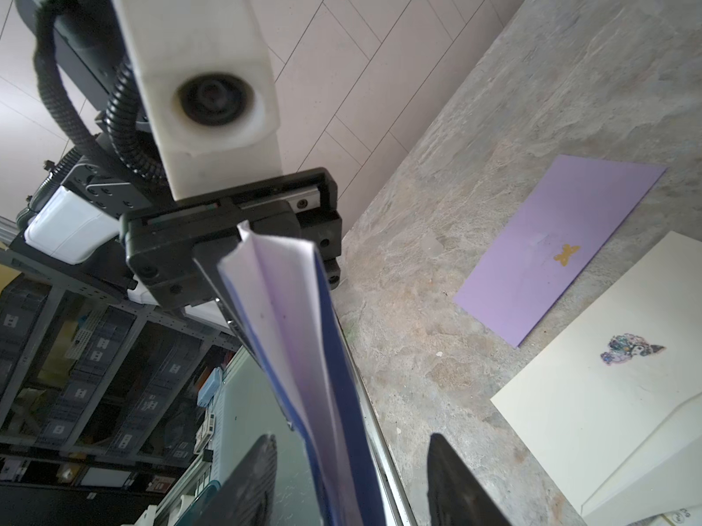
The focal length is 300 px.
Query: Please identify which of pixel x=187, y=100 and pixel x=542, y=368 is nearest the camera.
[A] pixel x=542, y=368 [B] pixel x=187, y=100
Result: [B] pixel x=187, y=100
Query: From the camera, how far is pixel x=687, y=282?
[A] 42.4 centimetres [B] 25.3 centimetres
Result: [B] 25.3 centimetres
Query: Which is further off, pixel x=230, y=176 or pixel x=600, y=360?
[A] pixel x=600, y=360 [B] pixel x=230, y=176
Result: [A] pixel x=600, y=360
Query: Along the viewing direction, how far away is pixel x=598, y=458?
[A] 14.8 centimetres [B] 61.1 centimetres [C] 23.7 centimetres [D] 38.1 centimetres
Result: [C] 23.7 centimetres
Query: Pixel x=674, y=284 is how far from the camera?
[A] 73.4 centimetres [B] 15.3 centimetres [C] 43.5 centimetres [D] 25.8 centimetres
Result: [D] 25.8 centimetres
